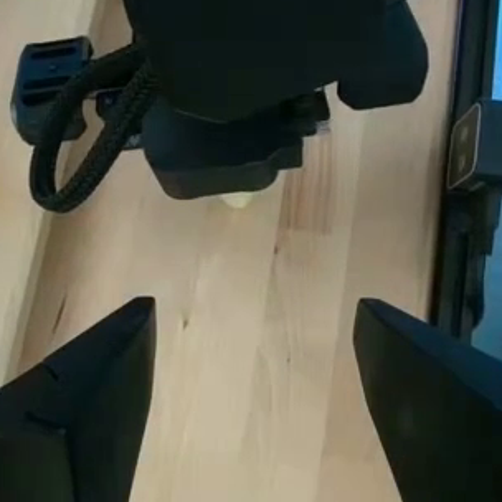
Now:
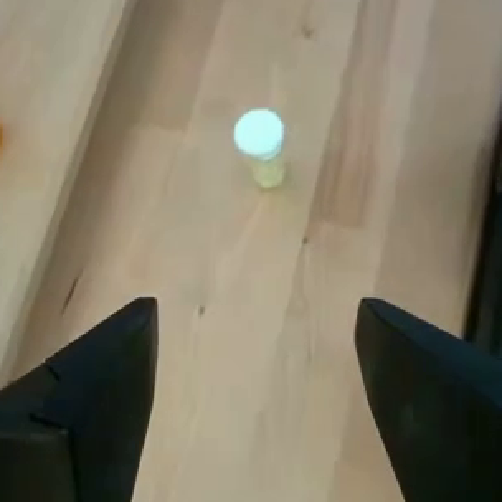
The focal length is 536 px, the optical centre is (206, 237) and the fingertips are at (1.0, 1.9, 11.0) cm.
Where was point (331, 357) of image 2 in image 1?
[309, 357]
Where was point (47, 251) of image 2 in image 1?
[34, 275]
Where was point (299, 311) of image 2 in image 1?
[276, 315]
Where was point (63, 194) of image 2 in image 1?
[44, 222]
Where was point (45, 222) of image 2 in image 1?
[30, 248]
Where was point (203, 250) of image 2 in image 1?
[182, 266]
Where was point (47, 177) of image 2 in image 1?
[27, 208]
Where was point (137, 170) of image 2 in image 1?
[113, 196]
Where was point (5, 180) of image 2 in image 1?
out of view
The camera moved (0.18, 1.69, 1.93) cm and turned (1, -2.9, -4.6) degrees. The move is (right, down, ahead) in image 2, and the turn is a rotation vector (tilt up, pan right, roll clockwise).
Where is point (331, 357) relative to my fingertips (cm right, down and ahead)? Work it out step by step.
In image 1: (309, 357)
Lens distortion: small
With the camera's turn undone = (309, 357) rotated by (-1, 2.9, 4.6) degrees = (327, 377)
Shift in y = 377 - 357 = 20 px
Pixels from centre = 377 - 237 = 140 px
Depth = (focal length * move down - pixels from centre * move ahead) / shift = (536 * 1.69 - 140 * 1.93) / 20 = (905.84 - 270.2) / 20 = 635.64 / 20 = 31.8 cm
Right of the camera = (x - centre x) * depth / focal length = (331 - 206) * 31.8 / 536 = 7.4 cm
Down from the camera = (y - centre y) * depth / focal length = (357 - 237) * 31.8 / 536 = 7.1 cm
From the fingertips = (right, down, depth) - fingertips = (7.4, 7.1, 31.8) - (1.0, 1.9, 11.0) = (6.4, 5.2, 20.8) cm
If I closed now, would that point be between the fingertips? no
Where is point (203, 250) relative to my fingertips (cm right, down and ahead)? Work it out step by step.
In image 1: (182, 266)
Lens distortion: small
With the camera's turn undone = (182, 266) rotated by (-1, 2.9, 4.6) degrees = (206, 274)
Shift in y = 274 - 250 = 24 px
Pixels from centre = 274 - 237 = 37 px
Depth = (focal length * move down - pixels from centre * move ahead) / shift = (536 * 1.69 - 37 * 1.93) / 24 = (905.84 - 71.41) / 24 = 834.43 / 24 = 34.8 cm
Right of the camera = (x - centre x) * depth / focal length = (203 - 206) * 34.8 / 536 = -0.2 cm
Down from the camera = (y - centre y) * depth / focal length = (250 - 237) * 34.8 / 536 = 0.8 cm
From the fingertips = (right, down, depth) - fingertips = (-0.2, 0.8, 34.8) - (1.0, 1.9, 11.0) = (-1.2, -1.1, 23.8) cm
If I closed now, would that point be between the fingertips? no
